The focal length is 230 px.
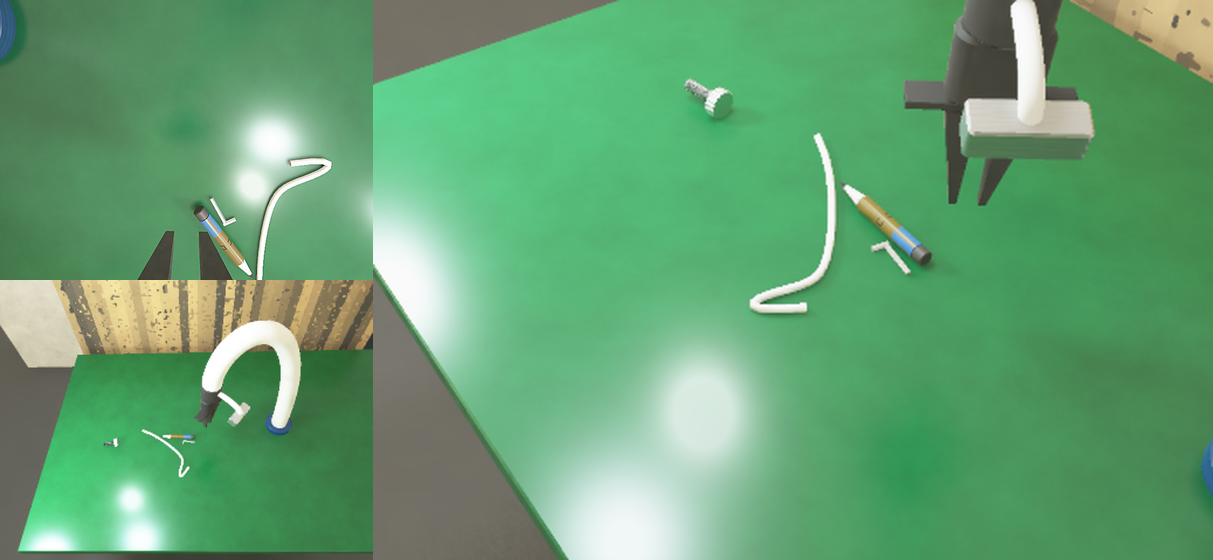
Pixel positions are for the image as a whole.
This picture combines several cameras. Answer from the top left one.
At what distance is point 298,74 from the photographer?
0.235 metres

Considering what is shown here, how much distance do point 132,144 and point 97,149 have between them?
0.040 metres

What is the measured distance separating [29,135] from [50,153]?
0.095 feet

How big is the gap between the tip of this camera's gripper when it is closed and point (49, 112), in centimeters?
20.1

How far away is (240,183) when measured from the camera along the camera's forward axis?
0.871 feet

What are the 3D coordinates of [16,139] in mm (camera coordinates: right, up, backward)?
(-191, 1, -257)

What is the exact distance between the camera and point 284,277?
297mm

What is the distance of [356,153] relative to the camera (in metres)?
0.255

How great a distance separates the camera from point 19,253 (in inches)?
11.59

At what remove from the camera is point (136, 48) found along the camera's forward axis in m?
0.232

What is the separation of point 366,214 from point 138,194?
0.272m

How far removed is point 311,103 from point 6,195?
366 mm

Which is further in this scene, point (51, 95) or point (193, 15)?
point (51, 95)

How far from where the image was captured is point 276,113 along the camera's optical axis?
0.805ft

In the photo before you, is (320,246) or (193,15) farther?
(320,246)

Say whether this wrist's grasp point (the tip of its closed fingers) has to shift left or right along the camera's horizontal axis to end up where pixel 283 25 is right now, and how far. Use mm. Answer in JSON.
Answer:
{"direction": "right", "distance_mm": 95}

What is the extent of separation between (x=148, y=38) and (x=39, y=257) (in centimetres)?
30.2

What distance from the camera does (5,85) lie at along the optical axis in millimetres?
243

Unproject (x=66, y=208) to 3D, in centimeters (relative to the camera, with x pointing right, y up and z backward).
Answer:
(-14.5, -8.3, -27.7)

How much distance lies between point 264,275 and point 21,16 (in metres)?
0.404

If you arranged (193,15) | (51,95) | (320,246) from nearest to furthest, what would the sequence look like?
(193,15), (51,95), (320,246)

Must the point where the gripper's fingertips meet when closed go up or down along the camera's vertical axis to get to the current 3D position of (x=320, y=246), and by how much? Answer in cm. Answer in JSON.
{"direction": "down", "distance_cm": 6.9}

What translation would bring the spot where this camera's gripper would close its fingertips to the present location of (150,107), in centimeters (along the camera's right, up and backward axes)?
(-3.9, 9.8, -9.4)

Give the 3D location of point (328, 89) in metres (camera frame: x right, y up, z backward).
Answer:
(0.148, 0.053, -0.238)

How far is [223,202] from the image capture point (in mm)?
272

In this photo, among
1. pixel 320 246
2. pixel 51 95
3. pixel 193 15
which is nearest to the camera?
pixel 193 15
